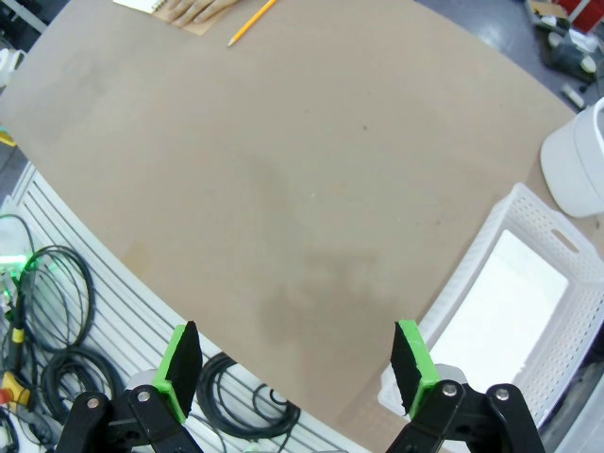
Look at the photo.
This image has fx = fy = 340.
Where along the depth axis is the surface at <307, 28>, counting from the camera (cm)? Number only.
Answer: 45.6
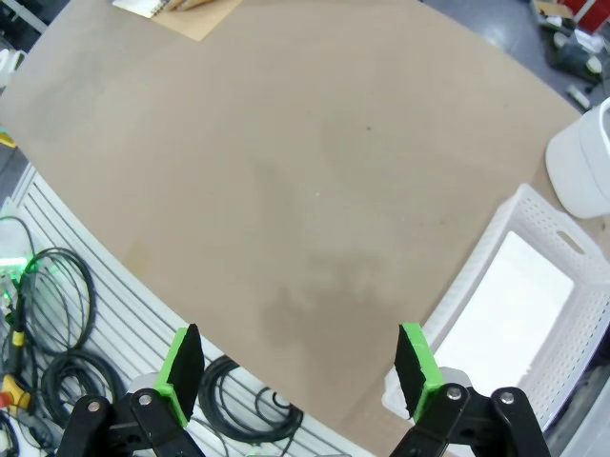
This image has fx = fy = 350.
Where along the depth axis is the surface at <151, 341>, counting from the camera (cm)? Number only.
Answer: 57.1
